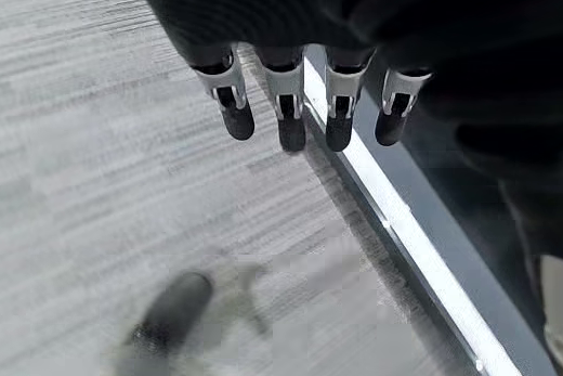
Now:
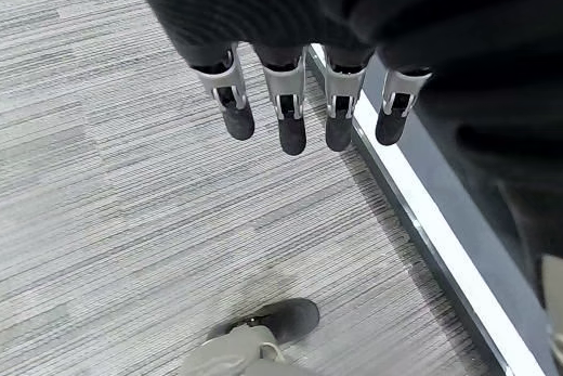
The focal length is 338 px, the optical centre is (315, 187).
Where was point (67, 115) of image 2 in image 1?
[8, 164]
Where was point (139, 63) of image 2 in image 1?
[94, 98]
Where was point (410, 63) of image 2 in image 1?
on the gripper
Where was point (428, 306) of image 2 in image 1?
[425, 352]
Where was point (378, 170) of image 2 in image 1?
[369, 213]
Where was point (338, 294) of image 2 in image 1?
[335, 349]
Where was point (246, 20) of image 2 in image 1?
on the gripper
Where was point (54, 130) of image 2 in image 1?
out of view
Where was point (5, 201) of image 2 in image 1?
out of view
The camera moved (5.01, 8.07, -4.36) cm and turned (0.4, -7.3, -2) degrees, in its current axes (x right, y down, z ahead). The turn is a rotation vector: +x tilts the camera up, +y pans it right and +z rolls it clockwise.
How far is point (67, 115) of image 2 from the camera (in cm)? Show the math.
Match in image 1: (8, 164)
Lens distortion: small
Corrected for the turn = (8, 164) rotated by (-0.4, 7.3, 2) degrees = (80, 160)
Disparity in y = 160 - 115 = 45 px
Pixels from centre = 160 - 187 = -27 px
Depth = (focal length * move down - pixels from centre * move ahead) / disparity = (338 * 8.07 - (-27) * (-4.36)) / 45 = (2727.66 - 117.72) / 45 = 2609.94 / 45 = 58.0 cm
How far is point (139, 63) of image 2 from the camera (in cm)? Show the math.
Match in image 1: (94, 98)
Lens distortion: small
Corrected for the turn = (94, 98) rotated by (-0.4, 7.3, 2) degrees = (154, 100)
Disparity in y = 100 - 63 = 37 px
Pixels from centre = 100 - 187 = -87 px
Depth = (focal length * move down - pixels from centre * move ahead) / disparity = (338 * 8.07 - (-87) * (-4.36)) / 37 = (2727.66 - 379.32) / 37 = 2348.34 / 37 = 63.5 cm
